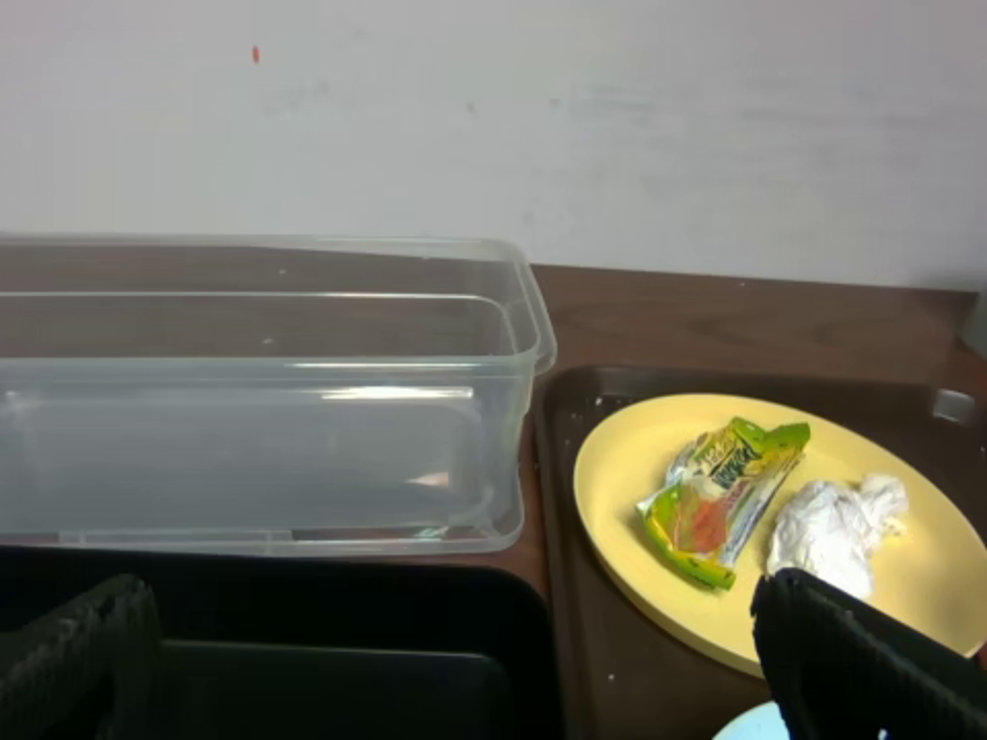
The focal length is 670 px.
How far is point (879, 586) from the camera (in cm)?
29.8
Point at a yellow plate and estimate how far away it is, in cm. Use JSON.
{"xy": [934, 593], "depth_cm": 29.1}
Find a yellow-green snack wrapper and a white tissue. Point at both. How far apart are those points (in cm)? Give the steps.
Yellow-green snack wrapper: at (728, 471), depth ≈ 35.4 cm
White tissue: at (839, 521), depth ≈ 29.9 cm
Gap in the image plane ≈ 3.1 cm
Depth gap = 35.4 − 29.9 = 5.5 cm
Distance = √(gap in the image plane² + depth gap²) = √(3.1² + 5.5²) = 6.3 cm
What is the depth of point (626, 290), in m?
0.561
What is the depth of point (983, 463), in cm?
38.2
